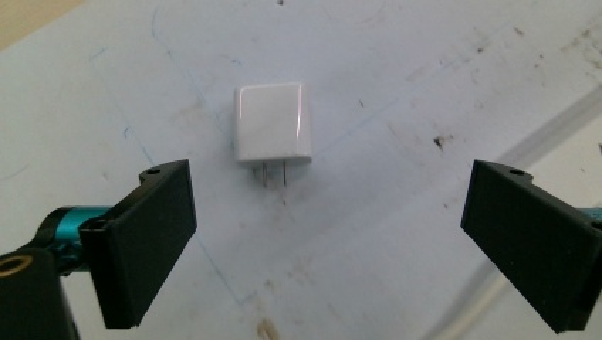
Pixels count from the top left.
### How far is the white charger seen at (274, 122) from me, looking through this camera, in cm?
18.1 cm.

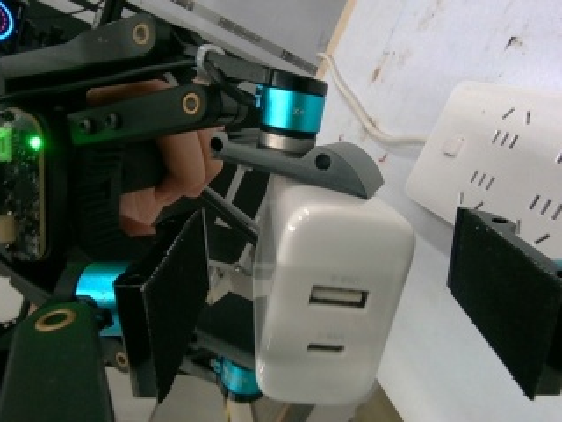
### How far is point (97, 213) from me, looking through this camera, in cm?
11.8 cm.

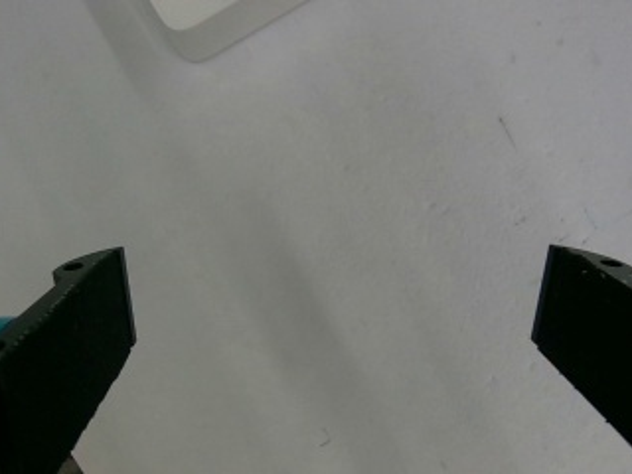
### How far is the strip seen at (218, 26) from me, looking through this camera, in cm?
16.2 cm.

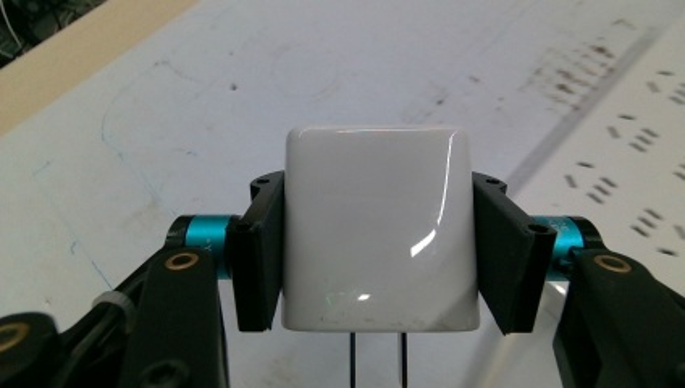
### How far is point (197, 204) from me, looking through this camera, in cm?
22.7 cm.

